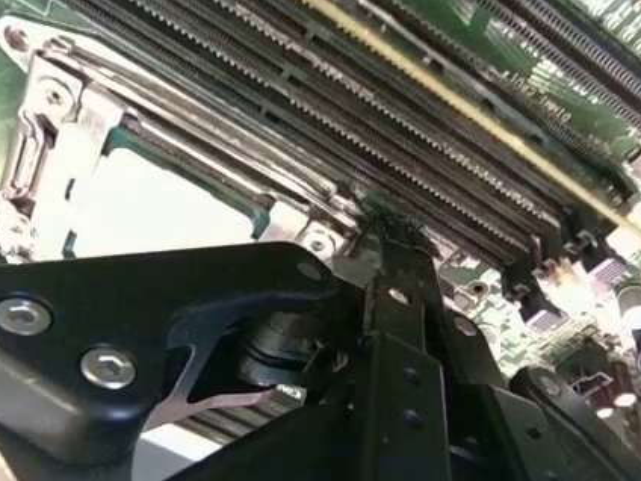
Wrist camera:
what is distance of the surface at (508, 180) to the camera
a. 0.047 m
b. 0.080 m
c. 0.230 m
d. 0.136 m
d
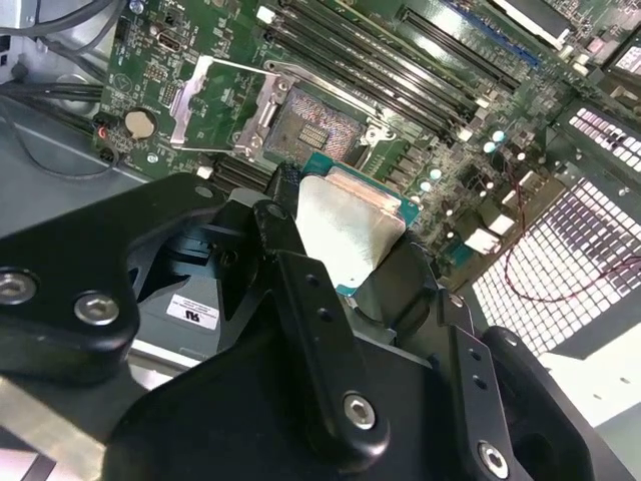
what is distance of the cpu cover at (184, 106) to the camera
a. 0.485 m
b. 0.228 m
b
